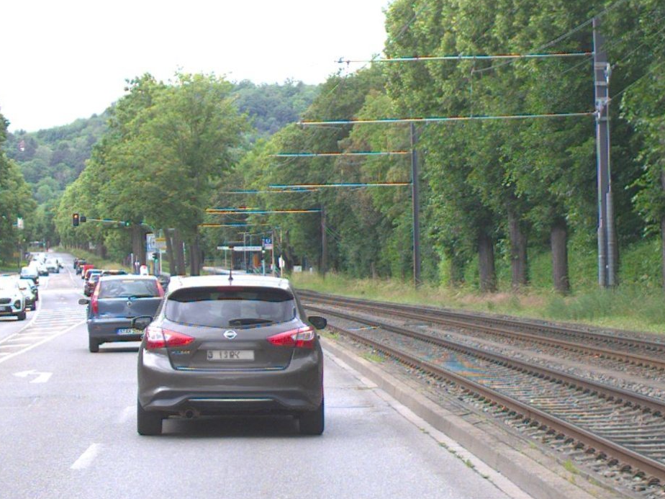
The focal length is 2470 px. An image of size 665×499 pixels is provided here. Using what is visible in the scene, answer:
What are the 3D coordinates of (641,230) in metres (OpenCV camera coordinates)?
(9.36, -0.55, 75.10)

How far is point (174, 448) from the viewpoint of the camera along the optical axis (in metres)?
21.6

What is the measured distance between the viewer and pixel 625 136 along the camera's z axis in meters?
71.0

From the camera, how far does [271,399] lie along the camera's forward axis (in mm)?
22106

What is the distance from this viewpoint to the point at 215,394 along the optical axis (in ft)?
72.4

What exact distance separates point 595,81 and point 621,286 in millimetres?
8583

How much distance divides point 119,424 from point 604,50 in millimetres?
47777

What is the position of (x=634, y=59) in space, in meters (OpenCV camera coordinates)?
(9.39, -5.87, 77.17)

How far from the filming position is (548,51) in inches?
2929

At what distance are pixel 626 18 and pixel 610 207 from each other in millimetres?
9772

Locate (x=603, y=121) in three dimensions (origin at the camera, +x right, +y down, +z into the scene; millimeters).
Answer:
(8059, -3775, 73734)

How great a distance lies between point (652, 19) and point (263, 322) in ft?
149

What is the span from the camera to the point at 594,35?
7325cm

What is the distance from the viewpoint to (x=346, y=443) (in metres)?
22.0

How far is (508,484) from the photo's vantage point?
17.9 meters

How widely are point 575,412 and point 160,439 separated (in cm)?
721

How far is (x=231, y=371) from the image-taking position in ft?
72.7

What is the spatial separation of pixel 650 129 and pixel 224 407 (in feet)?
177
